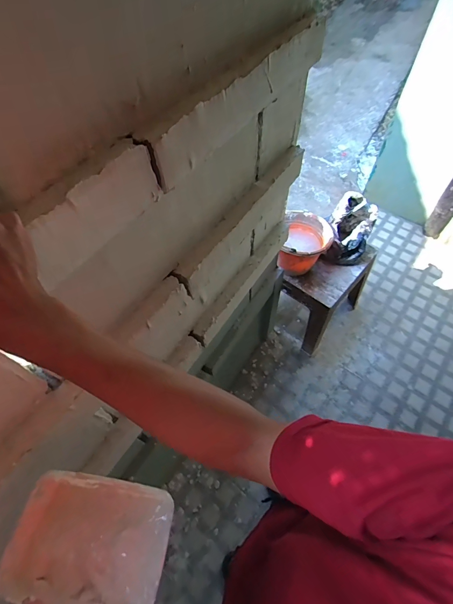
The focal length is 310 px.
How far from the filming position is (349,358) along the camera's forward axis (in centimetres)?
165.3

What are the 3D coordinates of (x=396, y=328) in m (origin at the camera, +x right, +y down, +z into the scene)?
(0.939, 0.147, 1.711)

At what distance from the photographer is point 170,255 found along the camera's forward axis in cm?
61.5

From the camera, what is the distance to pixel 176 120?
1.339 feet

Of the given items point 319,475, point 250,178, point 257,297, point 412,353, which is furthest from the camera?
point 412,353

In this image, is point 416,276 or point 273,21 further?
point 416,276

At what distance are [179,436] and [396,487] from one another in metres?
0.18

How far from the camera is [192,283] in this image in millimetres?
639

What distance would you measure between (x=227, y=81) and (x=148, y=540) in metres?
0.60

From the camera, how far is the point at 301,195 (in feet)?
7.77

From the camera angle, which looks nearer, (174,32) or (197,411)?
(197,411)

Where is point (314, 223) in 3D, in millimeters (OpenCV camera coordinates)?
(385, -343, 1357)

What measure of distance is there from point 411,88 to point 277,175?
1.38 metres

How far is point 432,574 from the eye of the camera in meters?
0.17

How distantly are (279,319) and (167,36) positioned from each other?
1.48 meters

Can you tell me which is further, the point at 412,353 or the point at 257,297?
the point at 412,353

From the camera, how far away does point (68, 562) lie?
1.098 ft

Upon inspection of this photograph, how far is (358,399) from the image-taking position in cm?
152.9

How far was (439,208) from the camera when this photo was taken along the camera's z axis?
1740 millimetres

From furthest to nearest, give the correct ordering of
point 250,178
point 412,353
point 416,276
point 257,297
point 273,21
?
point 416,276
point 412,353
point 257,297
point 250,178
point 273,21

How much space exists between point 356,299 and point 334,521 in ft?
5.49

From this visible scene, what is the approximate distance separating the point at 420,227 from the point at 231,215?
172.5 cm

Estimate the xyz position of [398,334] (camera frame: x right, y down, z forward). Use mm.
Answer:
(938, 178, 1692)
